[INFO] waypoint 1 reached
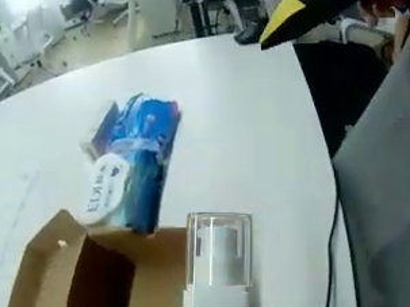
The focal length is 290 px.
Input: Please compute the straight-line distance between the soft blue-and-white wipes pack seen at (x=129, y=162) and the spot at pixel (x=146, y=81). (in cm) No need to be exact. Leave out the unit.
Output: 36
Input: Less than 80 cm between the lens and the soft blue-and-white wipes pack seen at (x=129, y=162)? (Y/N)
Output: Y
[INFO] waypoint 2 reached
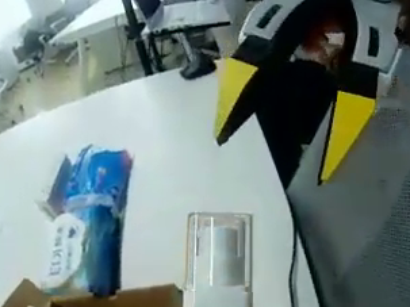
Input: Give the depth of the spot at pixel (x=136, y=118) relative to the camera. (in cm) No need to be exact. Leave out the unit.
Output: 65
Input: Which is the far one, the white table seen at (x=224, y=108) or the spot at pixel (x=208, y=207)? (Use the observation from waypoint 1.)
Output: white table seen at (x=224, y=108)
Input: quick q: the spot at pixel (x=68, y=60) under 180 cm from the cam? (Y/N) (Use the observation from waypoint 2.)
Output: N
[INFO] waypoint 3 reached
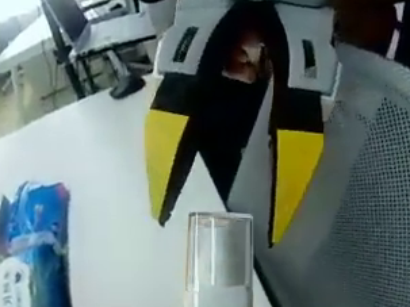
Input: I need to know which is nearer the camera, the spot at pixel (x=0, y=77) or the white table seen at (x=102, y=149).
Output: white table seen at (x=102, y=149)
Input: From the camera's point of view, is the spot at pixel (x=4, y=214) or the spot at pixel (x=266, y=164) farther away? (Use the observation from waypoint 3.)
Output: spot at pixel (x=4, y=214)
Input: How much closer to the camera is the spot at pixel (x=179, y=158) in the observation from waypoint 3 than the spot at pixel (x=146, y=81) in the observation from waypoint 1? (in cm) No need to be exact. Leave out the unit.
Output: 56
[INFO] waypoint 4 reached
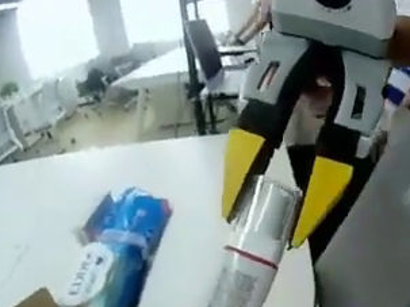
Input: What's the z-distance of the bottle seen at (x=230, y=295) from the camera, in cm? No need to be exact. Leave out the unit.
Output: 11
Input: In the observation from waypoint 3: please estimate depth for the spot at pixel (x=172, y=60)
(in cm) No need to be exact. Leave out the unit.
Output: 14
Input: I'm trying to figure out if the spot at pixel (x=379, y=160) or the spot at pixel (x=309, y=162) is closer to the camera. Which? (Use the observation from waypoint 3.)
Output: spot at pixel (x=309, y=162)
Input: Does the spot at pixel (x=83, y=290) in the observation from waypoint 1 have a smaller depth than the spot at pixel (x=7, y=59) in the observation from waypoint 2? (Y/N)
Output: Y
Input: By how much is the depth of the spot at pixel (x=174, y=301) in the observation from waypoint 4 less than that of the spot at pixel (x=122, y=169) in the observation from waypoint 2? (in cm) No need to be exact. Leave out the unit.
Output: 13
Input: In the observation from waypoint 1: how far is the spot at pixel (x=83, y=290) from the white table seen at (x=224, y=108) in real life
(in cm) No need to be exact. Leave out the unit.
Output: 39
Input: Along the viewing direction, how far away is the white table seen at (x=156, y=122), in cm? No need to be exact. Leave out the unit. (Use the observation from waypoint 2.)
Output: 62
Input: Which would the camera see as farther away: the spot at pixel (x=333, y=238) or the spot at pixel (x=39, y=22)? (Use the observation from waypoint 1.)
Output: spot at pixel (x=39, y=22)
